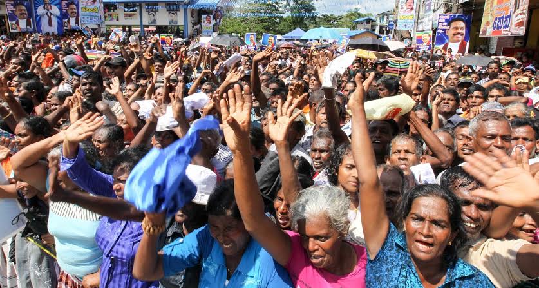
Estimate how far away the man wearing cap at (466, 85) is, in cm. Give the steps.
Opposite edges: (458, 93), (472, 79)
Physical size ≈ 32.8 cm
Apparent size = √((472 − 458)² + (93 − 79)²) = 20 px
Focal length ≈ 410 px
Distance = focal length × physical size / apparent size = 410 × 32.8 / 20 = 672.4 cm
